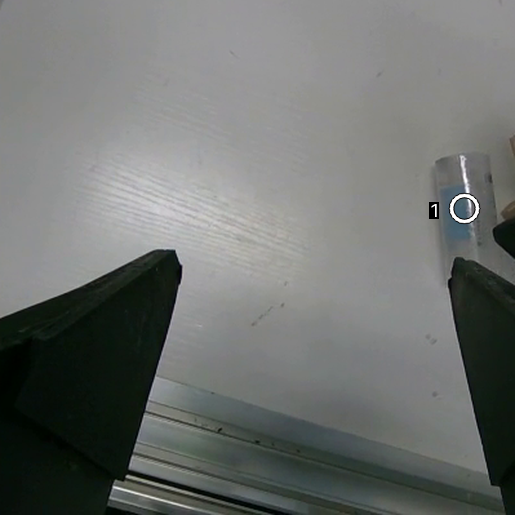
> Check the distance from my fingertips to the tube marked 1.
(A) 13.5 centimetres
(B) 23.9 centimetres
B
